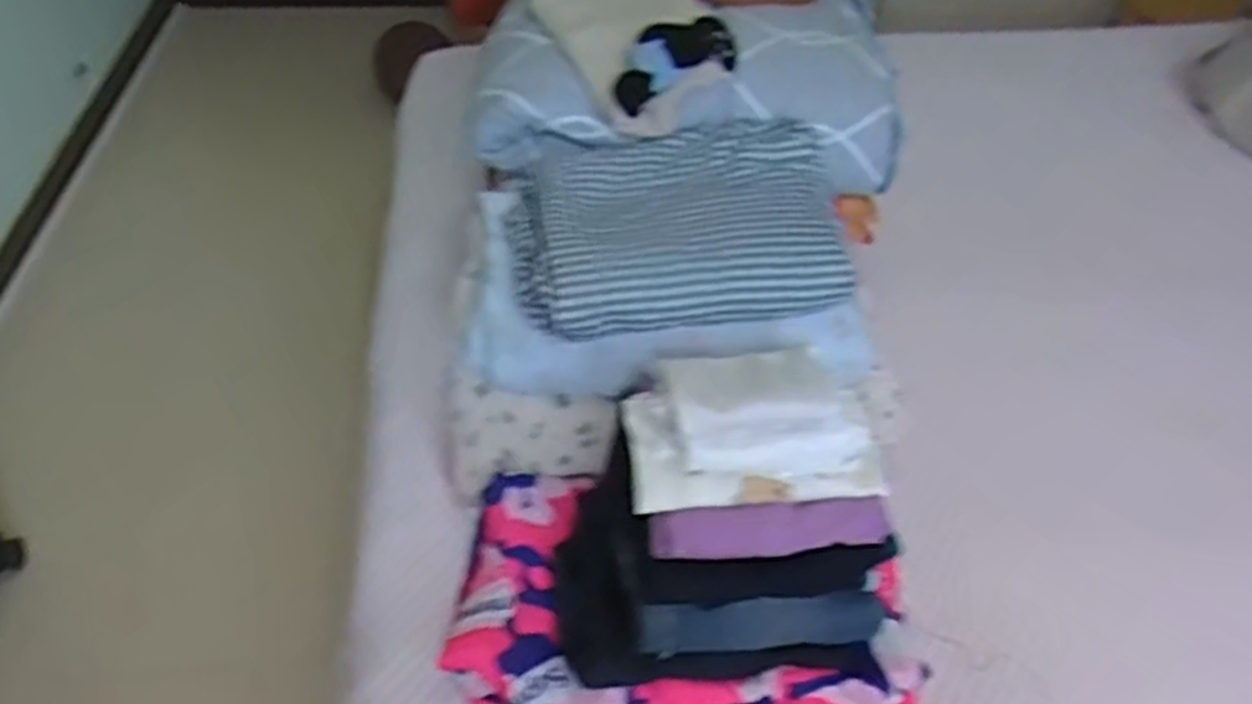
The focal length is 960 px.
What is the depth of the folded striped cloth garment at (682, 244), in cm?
115.2
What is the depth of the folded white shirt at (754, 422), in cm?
98.2
